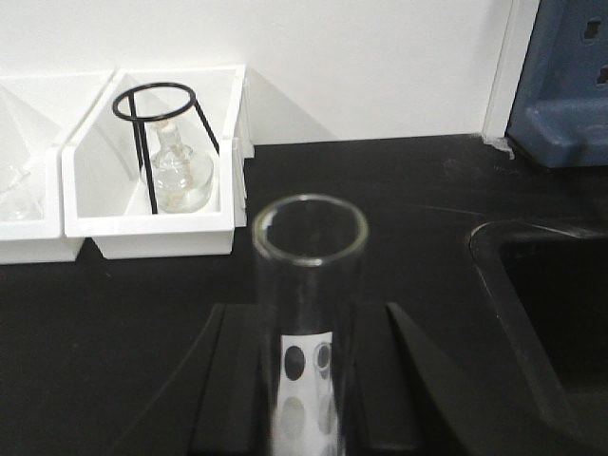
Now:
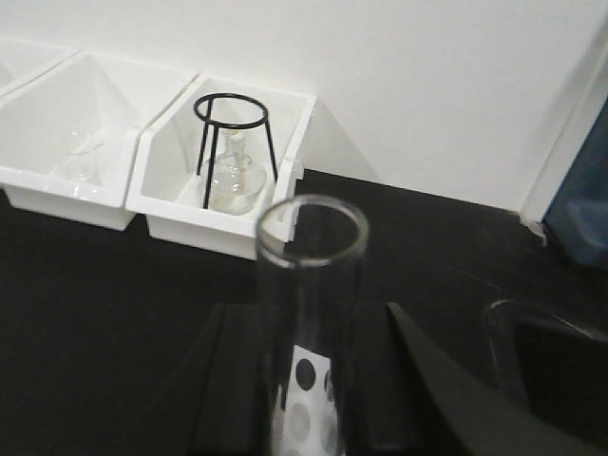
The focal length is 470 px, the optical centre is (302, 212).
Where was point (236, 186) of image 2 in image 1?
[183, 182]
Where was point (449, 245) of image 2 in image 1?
[418, 184]
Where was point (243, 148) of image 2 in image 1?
[179, 139]
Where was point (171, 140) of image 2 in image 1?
[99, 150]
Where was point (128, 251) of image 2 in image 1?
[86, 278]
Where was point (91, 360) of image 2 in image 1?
[70, 404]
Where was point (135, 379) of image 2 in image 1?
[122, 412]
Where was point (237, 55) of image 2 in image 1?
[148, 42]
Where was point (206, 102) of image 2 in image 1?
[126, 99]
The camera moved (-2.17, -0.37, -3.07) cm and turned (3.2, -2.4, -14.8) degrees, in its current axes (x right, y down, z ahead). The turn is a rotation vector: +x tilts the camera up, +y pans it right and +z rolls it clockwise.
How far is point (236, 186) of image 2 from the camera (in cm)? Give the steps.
Match in image 1: (183, 182)
Lens distortion: small
With the camera's turn undone = (183, 182) rotated by (-3.2, 2.4, 14.8) degrees = (212, 182)
Shift in x = 212 - 236 = -24 px
Pixels from centre = 212 - 302 = -90 px
Depth = (focal length * move right - pixels from centre * move ahead) / shift = (470 * (-2.17) - (-90) * (-3.07)) / (-24) = (-1019.9 - 276.3) / (-24) = -1296.2 / (-24) = 54.0 cm
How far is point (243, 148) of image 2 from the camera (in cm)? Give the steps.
Match in image 1: (179, 139)
Lens distortion: small
With the camera's turn undone = (179, 139) rotated by (-3.2, 2.4, 14.8) degrees = (219, 140)
Shift in x = 219 - 243 = -24 px
Pixels from centre = 219 - 302 = -83 px
Depth = (focal length * move right - pixels from centre * move ahead) / shift = (470 * (-2.17) - (-83) * (-3.07)) / (-24) = (-1019.9 - 254.81) / (-24) = -1274.71 / (-24) = 53.1 cm
